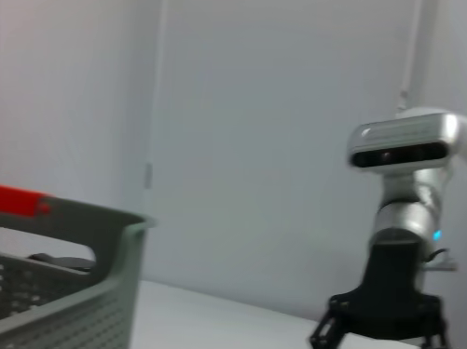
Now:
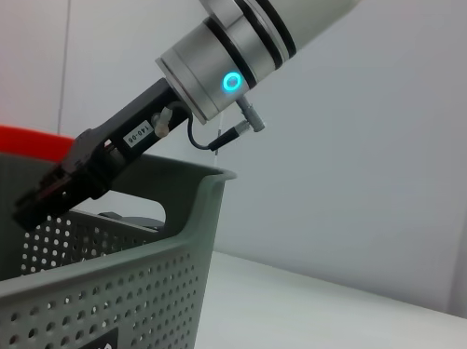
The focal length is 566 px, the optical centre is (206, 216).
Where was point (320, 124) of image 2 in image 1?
[244, 158]
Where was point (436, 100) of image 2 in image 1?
[347, 136]
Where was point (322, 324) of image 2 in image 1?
out of view
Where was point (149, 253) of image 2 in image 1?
[75, 303]
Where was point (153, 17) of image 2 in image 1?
[81, 62]
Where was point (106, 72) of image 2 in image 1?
[36, 116]
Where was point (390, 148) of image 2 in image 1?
[308, 180]
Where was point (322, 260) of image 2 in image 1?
[251, 286]
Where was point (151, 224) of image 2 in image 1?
[81, 265]
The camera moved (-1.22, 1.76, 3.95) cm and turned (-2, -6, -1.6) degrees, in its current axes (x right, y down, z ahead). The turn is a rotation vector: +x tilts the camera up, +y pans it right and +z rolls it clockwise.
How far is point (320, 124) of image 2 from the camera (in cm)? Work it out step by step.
Same point in image 1: (244, 158)
Lens distortion: small
Without the rotation = (244, 158) rotated by (2, 6, 1.6) degrees = (306, 139)
Shift in y = 139 - 124 = 15 px
Pixels from centre = 139 - 216 = -77 px
Depth = (focal length * move down - pixels from centre * move ahead) / shift = (566 * 1.76 - (-77) * 3.95) / 15 = (996.16 - (-304.15)) / 15 = 1300.31 / 15 = 86.7 cm
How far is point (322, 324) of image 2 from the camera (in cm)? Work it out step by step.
Same point in image 1: out of view, so can't triangulate
Depth by eye: about 69.5 cm
